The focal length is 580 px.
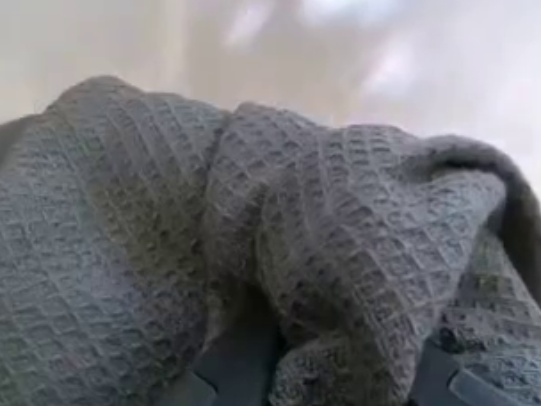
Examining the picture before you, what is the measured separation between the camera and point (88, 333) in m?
0.085

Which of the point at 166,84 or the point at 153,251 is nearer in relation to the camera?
the point at 153,251

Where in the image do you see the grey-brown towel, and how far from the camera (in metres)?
(340, 348), 0.077 metres

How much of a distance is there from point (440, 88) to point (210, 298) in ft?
0.551

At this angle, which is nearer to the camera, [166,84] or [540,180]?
[540,180]

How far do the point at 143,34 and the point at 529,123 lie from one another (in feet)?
0.535

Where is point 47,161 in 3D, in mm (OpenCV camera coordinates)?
(-41, -8, 104)

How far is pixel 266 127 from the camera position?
0.104 m

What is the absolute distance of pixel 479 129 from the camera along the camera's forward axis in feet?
0.712

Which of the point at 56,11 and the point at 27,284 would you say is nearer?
the point at 27,284

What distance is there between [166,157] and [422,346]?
5.5 cm

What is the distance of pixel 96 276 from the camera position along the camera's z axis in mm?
92

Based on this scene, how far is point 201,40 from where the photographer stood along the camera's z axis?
250mm

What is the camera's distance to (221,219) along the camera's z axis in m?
0.094

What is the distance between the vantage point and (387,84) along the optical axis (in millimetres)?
231

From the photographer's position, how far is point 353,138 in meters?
0.099

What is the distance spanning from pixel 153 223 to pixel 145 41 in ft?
0.570

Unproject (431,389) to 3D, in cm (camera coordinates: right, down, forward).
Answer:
(1.9, 2.2, 6.9)
